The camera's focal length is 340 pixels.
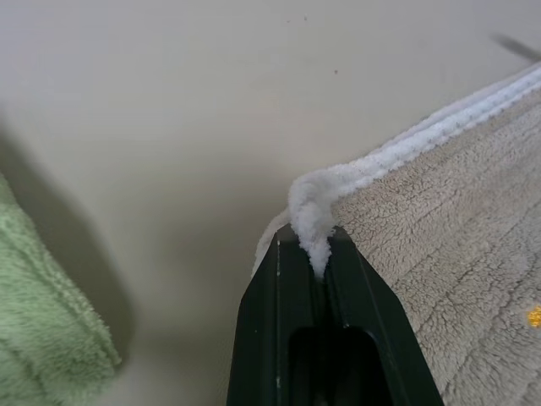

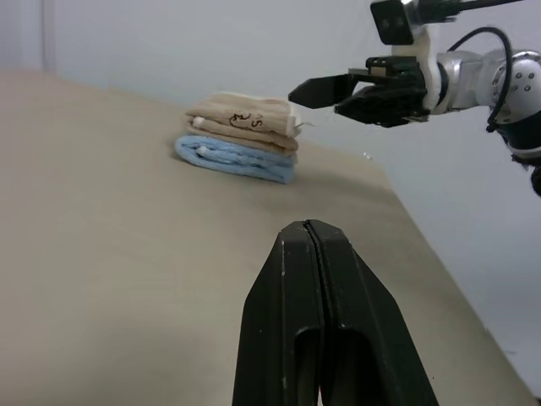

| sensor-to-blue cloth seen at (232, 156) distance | 41.2 centimetres |
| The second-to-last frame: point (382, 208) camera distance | 10.1 centimetres |
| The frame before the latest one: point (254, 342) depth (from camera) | 5.8 centimetres |
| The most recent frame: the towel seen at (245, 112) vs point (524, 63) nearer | Point (524, 63) |
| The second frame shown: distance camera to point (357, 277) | 6.7 centimetres |
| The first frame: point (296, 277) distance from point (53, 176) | 9.7 centimetres |
